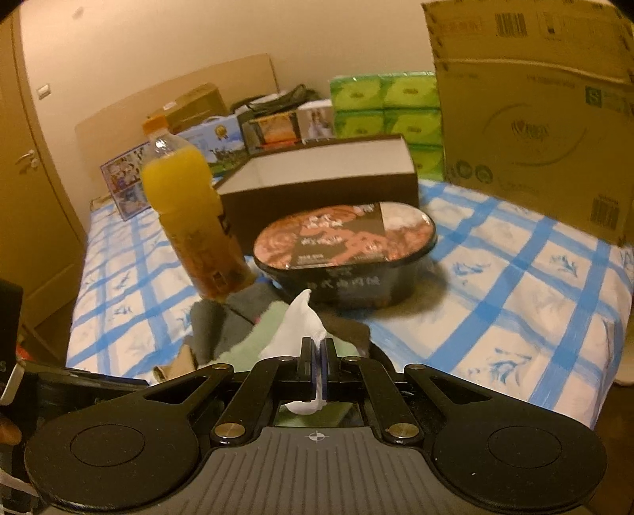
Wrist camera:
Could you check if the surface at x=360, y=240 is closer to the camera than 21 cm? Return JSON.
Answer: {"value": false}
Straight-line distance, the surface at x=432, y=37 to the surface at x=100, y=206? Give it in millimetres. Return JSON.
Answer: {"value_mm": 1542}
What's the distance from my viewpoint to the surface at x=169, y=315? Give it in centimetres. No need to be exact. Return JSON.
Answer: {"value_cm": 41}
